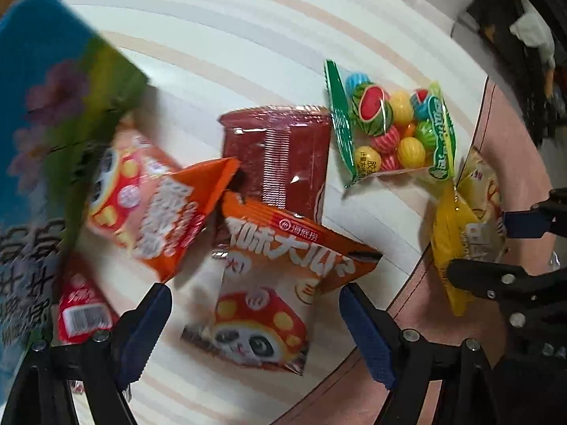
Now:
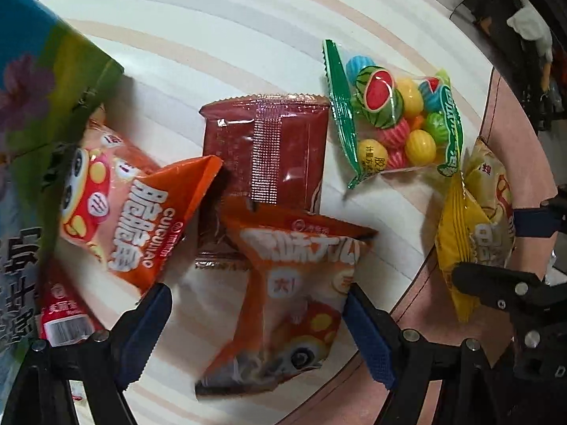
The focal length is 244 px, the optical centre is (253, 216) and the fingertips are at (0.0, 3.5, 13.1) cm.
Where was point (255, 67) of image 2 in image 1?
[266, 80]
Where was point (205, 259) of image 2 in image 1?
[222, 250]
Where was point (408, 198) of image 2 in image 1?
[404, 200]
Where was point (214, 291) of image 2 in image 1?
[226, 281]
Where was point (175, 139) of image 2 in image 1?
[197, 144]
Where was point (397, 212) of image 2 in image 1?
[395, 212]
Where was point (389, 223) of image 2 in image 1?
[386, 222]
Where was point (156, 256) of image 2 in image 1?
[178, 245]
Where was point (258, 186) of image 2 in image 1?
[269, 186]
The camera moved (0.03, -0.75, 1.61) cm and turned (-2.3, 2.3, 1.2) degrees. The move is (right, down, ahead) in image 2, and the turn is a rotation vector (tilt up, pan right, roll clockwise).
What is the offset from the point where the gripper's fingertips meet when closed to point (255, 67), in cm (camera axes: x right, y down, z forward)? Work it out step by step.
Same point in image 1: (266, 80)
Lens distortion: too large to triangulate
Depth: about 11.4 cm
Right of the camera: about 0.1 cm
Down from the camera: about -8.1 cm
From the fingertips = (right, down, depth) - fingertips = (0.1, -8.1, 11.4) - (0.0, 3.5, 13.1) = (0.1, -11.6, -1.7) cm
Is that point where the fingertips would close? no
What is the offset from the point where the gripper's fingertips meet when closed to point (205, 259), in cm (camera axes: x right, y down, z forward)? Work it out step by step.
Same point in image 1: (222, 250)
Lens distortion: small
Without the rotation = (222, 250) rotated by (2.3, -2.3, -1.2) degrees = (213, 241)
Shift in y = 241 - 259 = -18 px
Pixels from centre = 241 - 216 = 25 px
Depth = (focal length * move down - pixels from centre * move ahead) / shift = (244 * (-0.75) - 25 * 1.61) / (-18) = (-183 - 40.25) / (-18) = -223.25 / (-18) = 12.4 cm
Right of the camera = (x - centre x) * depth / focal length = (205 - 253) * 12.4 / 244 = -2.4 cm
Down from the camera = (y - centre y) * depth / focal length = (259 - 216) * 12.4 / 244 = 2.2 cm
From the fingertips = (right, down, depth) - fingertips = (-2.4, 2.2, 12.4) - (0.0, 3.5, 13.1) = (-2.4, -1.3, -0.7) cm
Is that point where the fingertips would close? maybe
